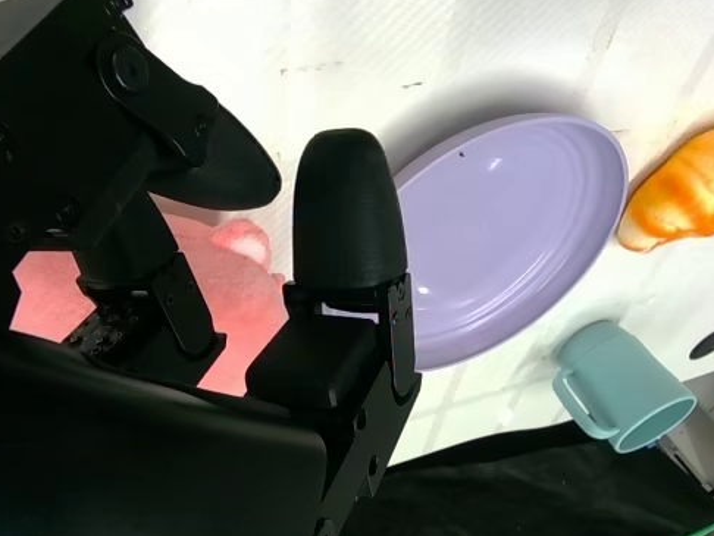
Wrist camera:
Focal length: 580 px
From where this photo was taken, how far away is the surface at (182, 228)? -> 0.267 metres
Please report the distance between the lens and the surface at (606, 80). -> 0.330 metres
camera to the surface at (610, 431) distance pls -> 0.461 metres
